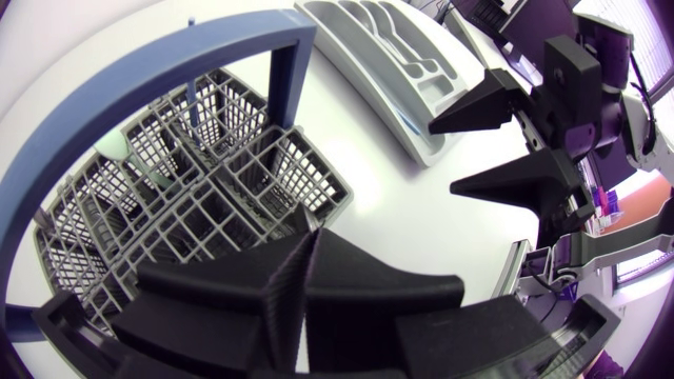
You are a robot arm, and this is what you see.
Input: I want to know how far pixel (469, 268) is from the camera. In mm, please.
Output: In camera coordinates, pixel (469, 268) has a depth of 311 mm.
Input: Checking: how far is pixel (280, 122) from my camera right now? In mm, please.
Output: Pixel (280, 122) lies at roughly 152 mm from the camera.
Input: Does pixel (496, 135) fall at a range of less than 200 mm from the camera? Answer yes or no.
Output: no
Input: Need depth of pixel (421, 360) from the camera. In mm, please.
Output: The scene depth at pixel (421, 360) is 26 mm.
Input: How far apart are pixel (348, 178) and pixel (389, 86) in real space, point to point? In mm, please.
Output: The direct distance between pixel (348, 178) and pixel (389, 86) works out to 197 mm.
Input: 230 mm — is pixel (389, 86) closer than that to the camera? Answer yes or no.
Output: no
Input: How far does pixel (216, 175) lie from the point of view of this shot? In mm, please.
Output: From the lens, pixel (216, 175) is about 137 mm away.
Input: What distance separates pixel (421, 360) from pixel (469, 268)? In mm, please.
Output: Pixel (421, 360) and pixel (469, 268) are 378 mm apart.
